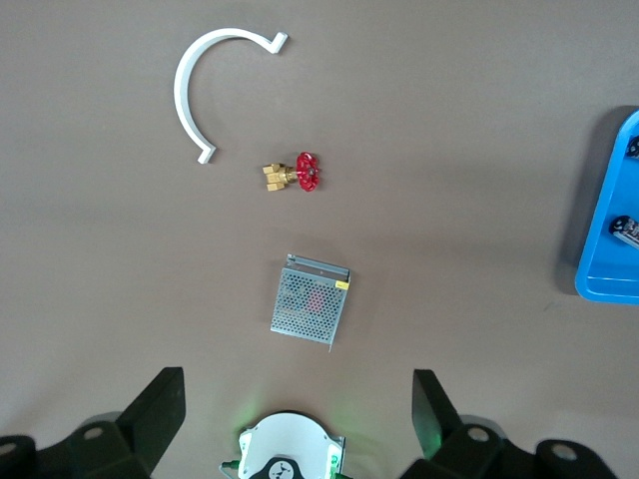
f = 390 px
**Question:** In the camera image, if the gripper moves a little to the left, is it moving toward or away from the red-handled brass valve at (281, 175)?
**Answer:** toward

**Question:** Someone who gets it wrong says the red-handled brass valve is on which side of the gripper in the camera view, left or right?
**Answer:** right

